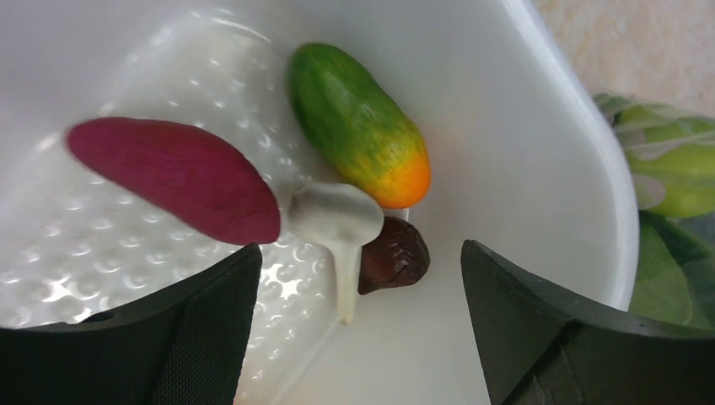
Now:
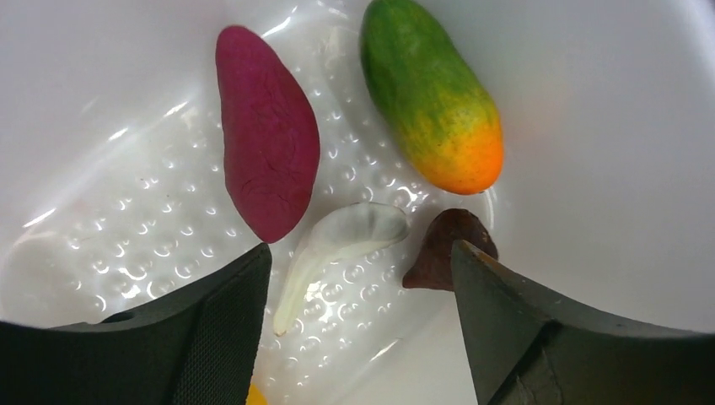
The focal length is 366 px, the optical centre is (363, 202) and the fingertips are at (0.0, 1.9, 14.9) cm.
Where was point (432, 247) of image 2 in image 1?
[370, 253]
